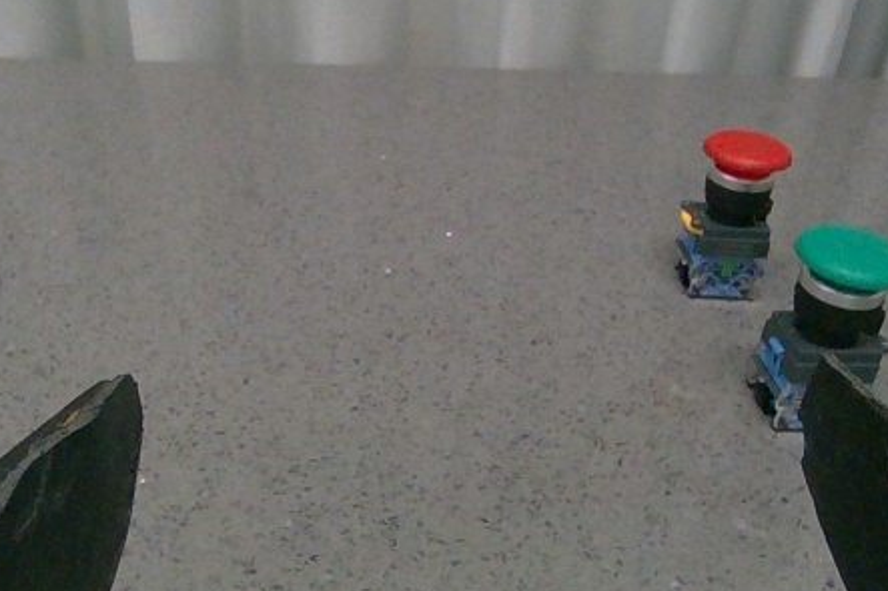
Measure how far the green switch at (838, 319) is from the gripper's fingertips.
239 mm.

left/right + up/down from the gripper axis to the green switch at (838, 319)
154 mm to the right; 101 mm down.

